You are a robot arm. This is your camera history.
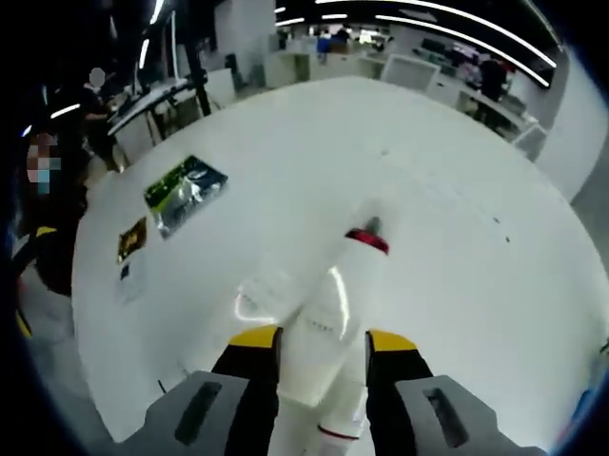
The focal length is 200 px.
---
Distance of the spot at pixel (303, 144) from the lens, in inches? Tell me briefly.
Estimated at 11.7 inches.
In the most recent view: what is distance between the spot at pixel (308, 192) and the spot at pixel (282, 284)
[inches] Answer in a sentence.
The distance is about 4.5 inches.
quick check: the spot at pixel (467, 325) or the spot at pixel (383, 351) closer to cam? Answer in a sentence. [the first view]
The closer one is the spot at pixel (383, 351).
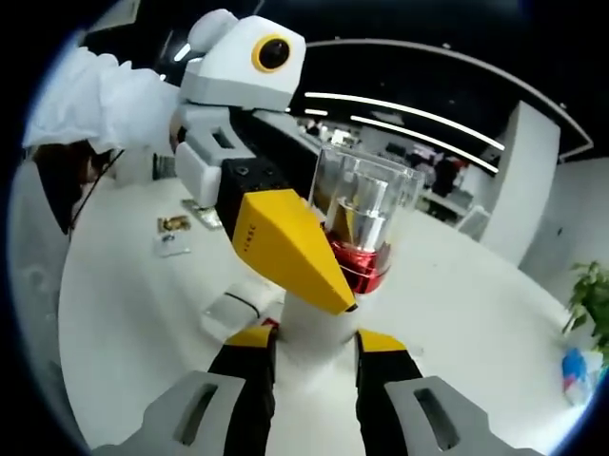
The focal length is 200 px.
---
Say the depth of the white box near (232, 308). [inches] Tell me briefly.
6.1 inches.
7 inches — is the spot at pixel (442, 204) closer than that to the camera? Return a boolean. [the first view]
false
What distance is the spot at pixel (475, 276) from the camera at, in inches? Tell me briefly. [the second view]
Estimated at 15.7 inches.
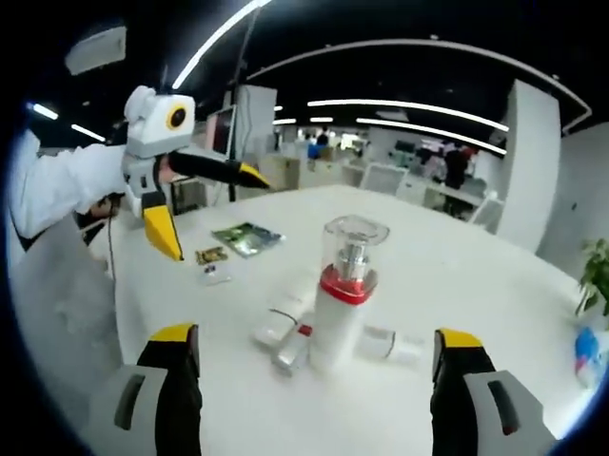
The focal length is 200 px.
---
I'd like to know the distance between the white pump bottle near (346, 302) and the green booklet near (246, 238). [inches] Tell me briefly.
Best guess: 14.6 inches.
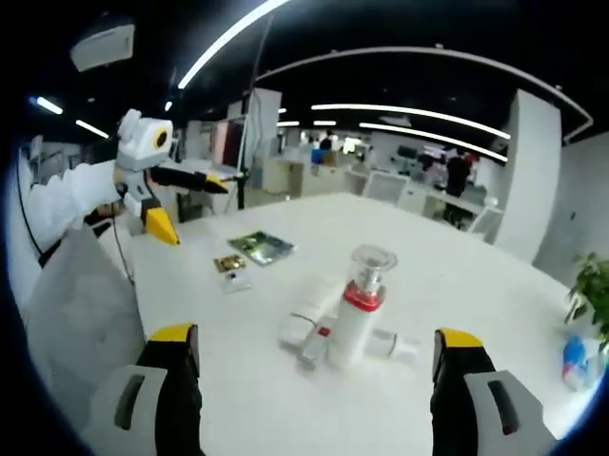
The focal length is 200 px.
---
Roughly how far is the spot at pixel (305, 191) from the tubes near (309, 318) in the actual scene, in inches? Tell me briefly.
~120.0 inches
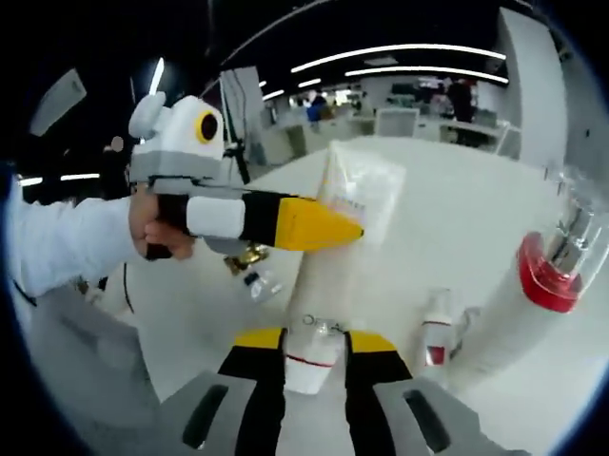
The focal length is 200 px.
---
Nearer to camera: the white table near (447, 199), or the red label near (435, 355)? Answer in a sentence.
The closer one is the red label.
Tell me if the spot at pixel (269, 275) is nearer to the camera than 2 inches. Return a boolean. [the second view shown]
false
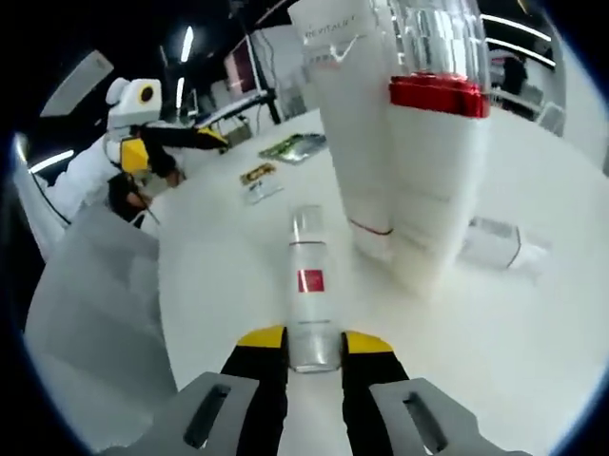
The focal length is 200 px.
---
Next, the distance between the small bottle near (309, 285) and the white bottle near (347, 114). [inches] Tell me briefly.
roughly 3.8 inches
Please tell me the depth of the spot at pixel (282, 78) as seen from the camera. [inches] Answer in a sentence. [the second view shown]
Its depth is about 3.9 inches.
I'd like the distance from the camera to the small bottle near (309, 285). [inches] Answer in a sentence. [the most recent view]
It's 4.4 inches away.
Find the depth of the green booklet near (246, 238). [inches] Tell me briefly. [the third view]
About 17.8 inches from the camera.
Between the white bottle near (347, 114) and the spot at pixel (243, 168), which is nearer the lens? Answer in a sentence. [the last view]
The white bottle near (347, 114) is closer to the camera.
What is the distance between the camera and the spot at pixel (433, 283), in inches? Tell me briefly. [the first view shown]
Close to 6.5 inches.
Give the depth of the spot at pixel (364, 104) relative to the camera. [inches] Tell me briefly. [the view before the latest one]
Depth: 147.5 inches.
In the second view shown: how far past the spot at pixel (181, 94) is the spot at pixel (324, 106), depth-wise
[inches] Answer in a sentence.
That's about 160.3 inches.
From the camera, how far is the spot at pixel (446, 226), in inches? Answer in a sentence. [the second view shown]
The depth is 31.5 inches.
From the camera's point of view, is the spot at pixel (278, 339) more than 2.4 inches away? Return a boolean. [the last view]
true
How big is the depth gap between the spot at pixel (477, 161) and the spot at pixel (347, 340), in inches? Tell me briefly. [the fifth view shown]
Just about 15.4 inches.
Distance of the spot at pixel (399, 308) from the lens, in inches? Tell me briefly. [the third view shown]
Approximately 11.5 inches.
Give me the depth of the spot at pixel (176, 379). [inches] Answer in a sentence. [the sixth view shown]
It's 4.6 inches away.
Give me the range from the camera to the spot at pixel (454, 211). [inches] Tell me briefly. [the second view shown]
Close to 81.8 inches.
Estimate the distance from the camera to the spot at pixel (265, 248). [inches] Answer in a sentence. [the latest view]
It's about 8.0 inches away.
